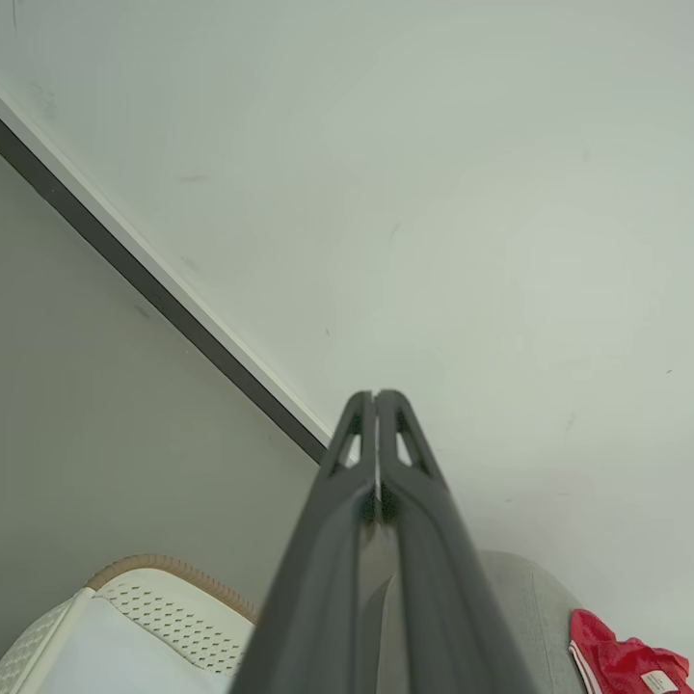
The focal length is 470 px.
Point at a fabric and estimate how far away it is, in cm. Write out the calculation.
Position in the image: (624, 668)
Edge pixels: (570, 651), (669, 651)
Span in the image = 669 − 570 = 99 px
Actual span ≈ 11.0 cm
Depth = focal length × actual span / span in the image = 470 × 11.0 / 99 = 52.2 cm
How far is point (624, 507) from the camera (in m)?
0.872
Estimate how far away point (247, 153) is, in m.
0.578
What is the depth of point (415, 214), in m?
0.602
